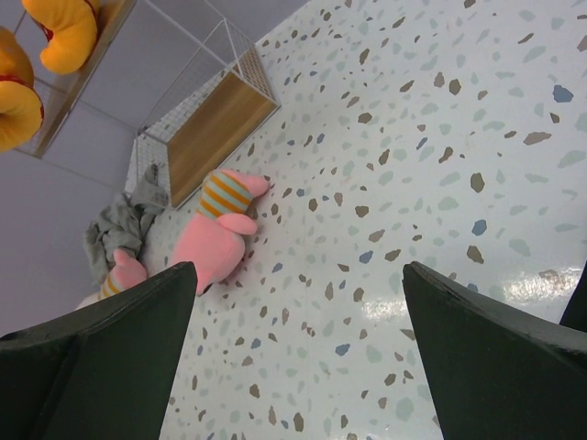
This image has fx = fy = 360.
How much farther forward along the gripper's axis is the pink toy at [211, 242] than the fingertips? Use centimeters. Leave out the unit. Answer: 21.0
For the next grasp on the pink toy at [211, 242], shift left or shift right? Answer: left
